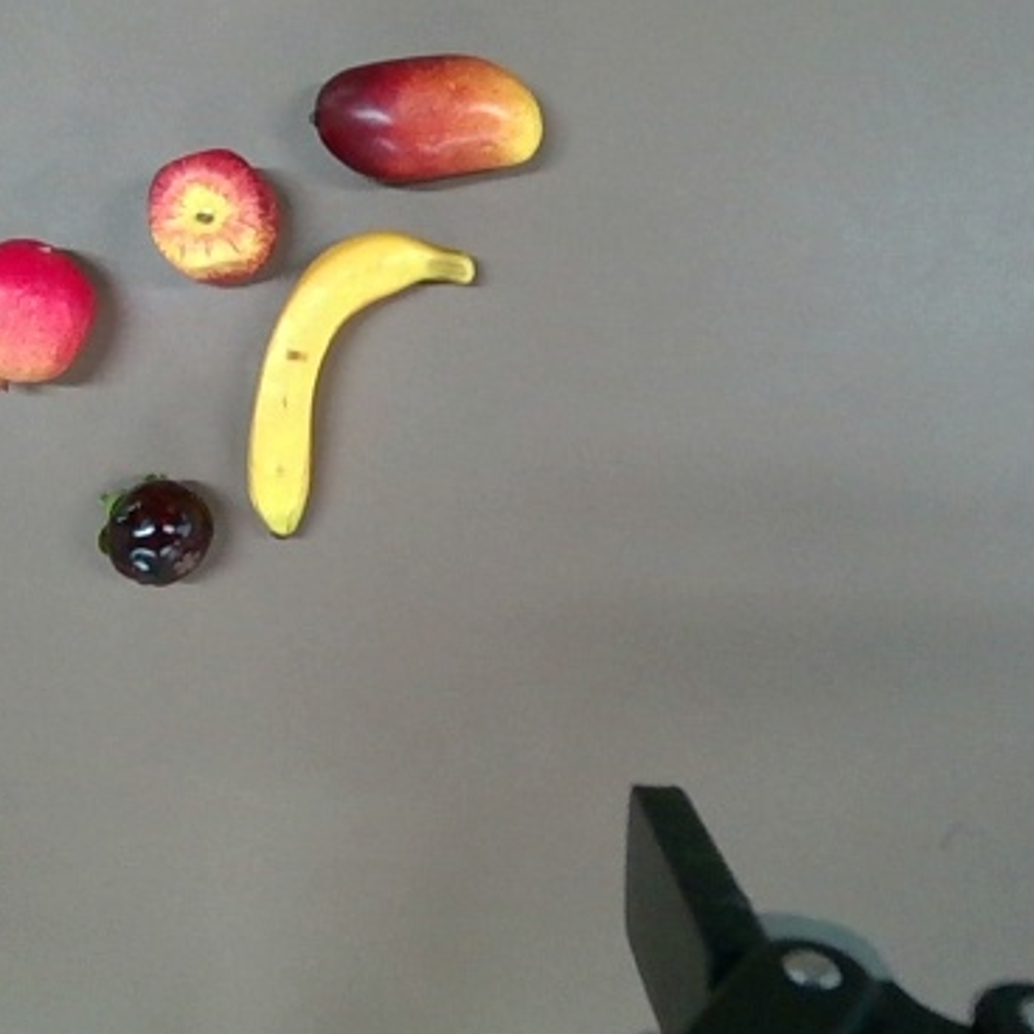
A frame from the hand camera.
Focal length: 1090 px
**Question:** Reading the picture downward from its upper edge, which comes last, the small dark round fruit located at (158, 529) or the apple?
**Answer:** the small dark round fruit

**Question:** Discarding the one that sits higher in the picture, which of the apple or the banana is kept?
**Answer:** the banana

**Question:** Would light from a torch held at the apple have to travel left or right across the picture to reach the plain pinkish-red round fruit located at (23, 313)?
**Answer:** left

**Question:** Which side edge of the frame is the small dark round fruit located at (158, 529) closest to: right or left?
**Answer:** left

**Question:** Going left to right through the image, is the small dark round fruit located at (158, 529) the first of the oblong red-and-yellow fruit located at (428, 119) and the small dark round fruit located at (158, 529) you would count?
**Answer:** yes

**Question:** Reading this photo right to left, which comes first, the apple or the oblong red-and-yellow fruit located at (428, 119)?
**Answer:** the oblong red-and-yellow fruit

